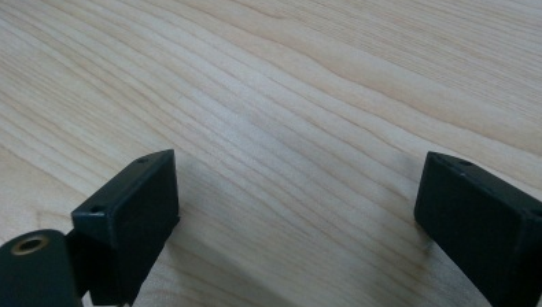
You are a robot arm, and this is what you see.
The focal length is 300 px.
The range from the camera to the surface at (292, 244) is 9.7 centimetres.
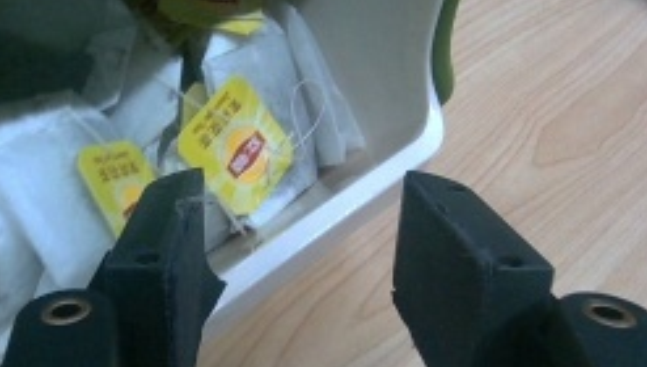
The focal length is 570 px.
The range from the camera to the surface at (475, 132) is 25.3 centimetres.
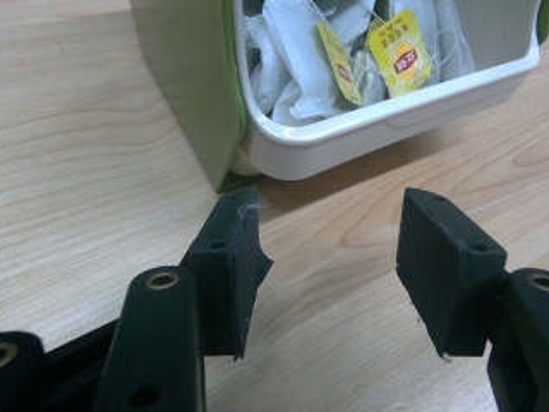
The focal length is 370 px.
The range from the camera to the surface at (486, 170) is 19.3 centimetres.
